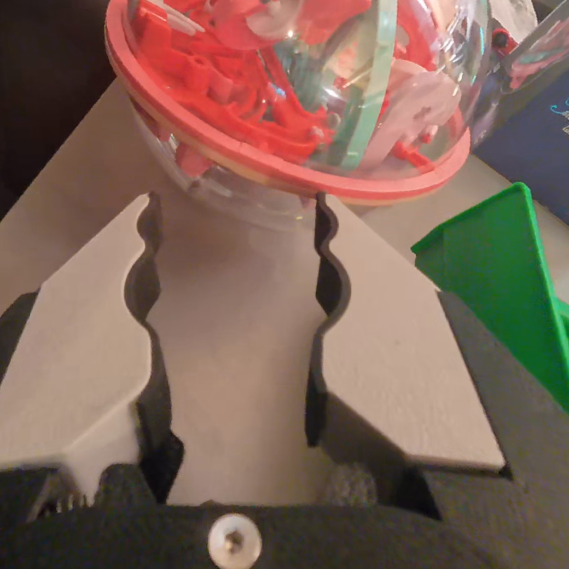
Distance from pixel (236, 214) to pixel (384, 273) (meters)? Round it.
0.08 m.
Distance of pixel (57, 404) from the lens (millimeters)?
67 mm.
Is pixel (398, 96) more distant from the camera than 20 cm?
No.
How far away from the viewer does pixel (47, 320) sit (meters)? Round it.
0.08 m.
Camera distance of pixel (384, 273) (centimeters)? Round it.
10 cm.
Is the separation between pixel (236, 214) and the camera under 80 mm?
No.
